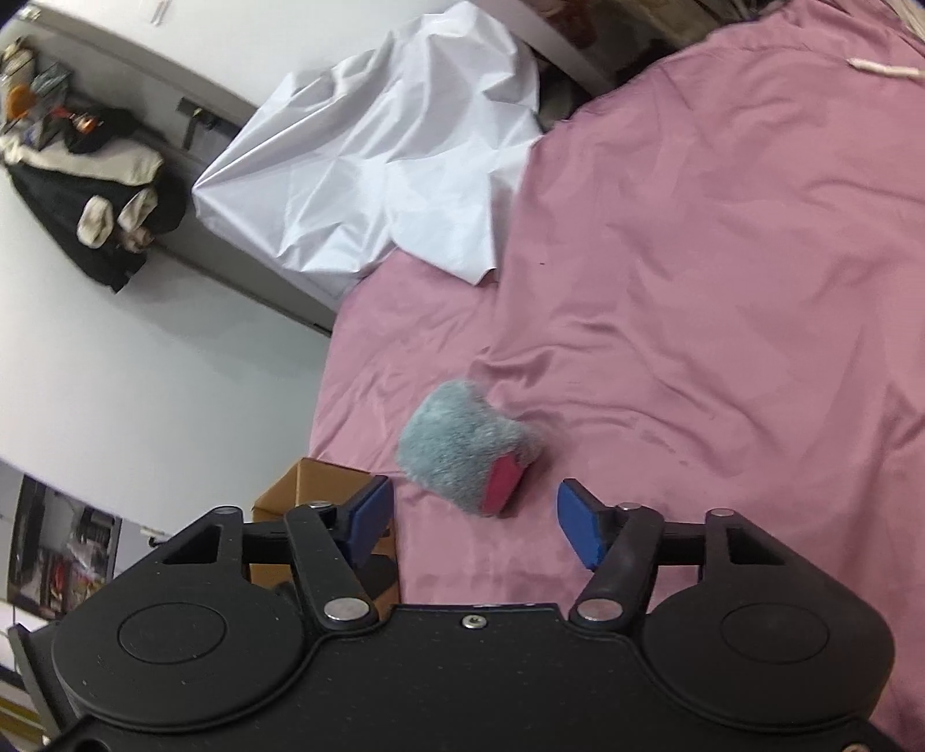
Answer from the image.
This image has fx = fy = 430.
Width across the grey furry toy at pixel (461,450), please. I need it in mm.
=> 73 millimetres
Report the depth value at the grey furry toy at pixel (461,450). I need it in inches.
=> 9.0 inches
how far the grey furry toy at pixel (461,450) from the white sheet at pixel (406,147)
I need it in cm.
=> 50.4 centimetres
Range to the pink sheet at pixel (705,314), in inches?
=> 8.4 inches
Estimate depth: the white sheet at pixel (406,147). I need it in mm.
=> 554 millimetres
